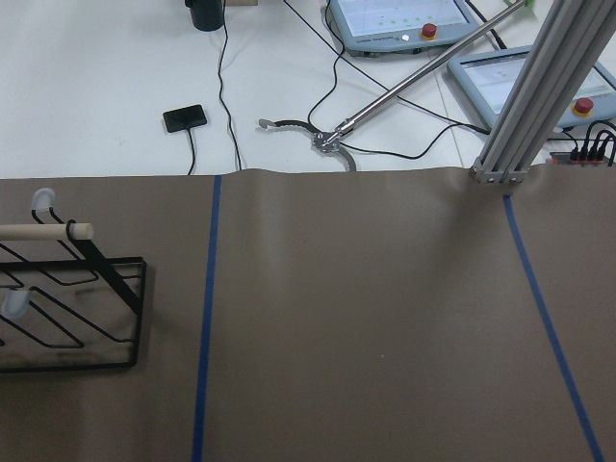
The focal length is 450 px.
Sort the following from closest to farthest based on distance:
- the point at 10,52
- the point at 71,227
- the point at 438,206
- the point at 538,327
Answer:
the point at 71,227 < the point at 538,327 < the point at 438,206 < the point at 10,52

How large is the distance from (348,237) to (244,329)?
17.8 cm

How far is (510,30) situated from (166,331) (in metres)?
0.965

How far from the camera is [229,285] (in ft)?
1.784

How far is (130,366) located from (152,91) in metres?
0.594

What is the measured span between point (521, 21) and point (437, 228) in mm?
711

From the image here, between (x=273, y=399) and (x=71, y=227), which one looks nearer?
(x=71, y=227)

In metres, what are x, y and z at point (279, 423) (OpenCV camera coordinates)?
(-0.029, 0.197, 0.460)

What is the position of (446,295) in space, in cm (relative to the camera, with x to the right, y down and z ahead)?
(16.6, 7.6, 53.7)

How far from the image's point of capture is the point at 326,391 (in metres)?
0.478

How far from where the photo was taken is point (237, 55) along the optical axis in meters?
0.951

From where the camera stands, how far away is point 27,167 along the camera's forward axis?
0.777m

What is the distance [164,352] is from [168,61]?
675mm

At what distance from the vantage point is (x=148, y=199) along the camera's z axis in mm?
613

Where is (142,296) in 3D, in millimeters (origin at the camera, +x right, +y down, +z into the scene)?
(-198, 76, 534)

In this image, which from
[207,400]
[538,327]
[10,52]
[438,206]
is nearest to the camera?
[207,400]

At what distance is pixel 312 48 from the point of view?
0.966 meters

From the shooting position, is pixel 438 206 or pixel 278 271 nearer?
pixel 278 271

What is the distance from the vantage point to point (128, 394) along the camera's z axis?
47.5cm

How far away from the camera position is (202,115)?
2.744ft

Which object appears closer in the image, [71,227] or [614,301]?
[71,227]

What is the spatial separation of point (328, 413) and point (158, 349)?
20.1 centimetres

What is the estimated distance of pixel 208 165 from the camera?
30.87 inches
